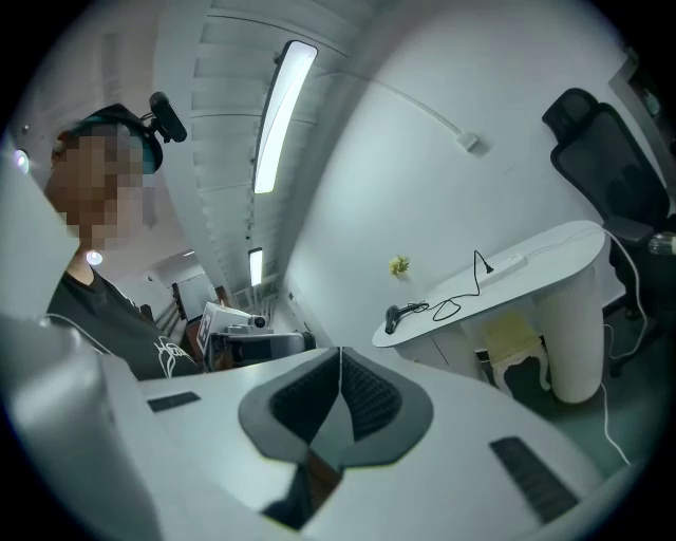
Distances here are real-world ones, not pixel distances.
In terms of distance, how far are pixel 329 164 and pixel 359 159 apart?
1.204 ft

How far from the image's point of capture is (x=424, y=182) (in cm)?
87.1

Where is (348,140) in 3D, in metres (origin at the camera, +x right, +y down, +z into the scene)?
(0.072, -1.073, 1.104)

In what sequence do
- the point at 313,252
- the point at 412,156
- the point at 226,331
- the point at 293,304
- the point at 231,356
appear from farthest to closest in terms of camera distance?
the point at 293,304, the point at 313,252, the point at 412,156, the point at 226,331, the point at 231,356

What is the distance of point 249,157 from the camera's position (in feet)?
4.014

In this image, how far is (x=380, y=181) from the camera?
1.081m

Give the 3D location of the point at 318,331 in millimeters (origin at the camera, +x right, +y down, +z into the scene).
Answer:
(-438, 1300, 3208)

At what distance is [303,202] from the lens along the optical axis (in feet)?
6.094

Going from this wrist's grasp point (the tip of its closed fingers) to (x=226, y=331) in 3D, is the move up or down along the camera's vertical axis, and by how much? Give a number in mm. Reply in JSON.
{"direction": "down", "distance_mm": 35}

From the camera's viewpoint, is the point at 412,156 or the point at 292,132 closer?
the point at 412,156

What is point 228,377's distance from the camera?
5.8 centimetres

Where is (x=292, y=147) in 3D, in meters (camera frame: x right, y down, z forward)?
(-0.492, -1.275, 1.387)

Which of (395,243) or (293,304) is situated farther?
(293,304)

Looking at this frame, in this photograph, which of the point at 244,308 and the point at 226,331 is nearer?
the point at 226,331

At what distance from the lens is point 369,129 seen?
94.8 centimetres

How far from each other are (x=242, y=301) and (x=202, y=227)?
9.501ft

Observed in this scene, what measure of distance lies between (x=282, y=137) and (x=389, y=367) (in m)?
1.402

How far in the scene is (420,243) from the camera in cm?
105.6

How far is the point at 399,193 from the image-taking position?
1.021 meters

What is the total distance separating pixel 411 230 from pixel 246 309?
4.491m

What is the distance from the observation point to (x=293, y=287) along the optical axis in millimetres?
3226

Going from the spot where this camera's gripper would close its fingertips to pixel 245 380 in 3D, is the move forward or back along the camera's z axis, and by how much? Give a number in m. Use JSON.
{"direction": "back", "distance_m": 0.047}

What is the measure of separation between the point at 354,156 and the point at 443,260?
105.4 cm

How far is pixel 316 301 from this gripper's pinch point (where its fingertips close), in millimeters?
2646

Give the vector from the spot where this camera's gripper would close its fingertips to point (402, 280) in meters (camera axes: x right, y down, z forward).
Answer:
(0.415, 0.018, 0.872)

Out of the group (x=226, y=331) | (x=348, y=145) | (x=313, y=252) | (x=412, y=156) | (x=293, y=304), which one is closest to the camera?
(x=226, y=331)

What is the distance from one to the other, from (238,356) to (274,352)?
62 millimetres
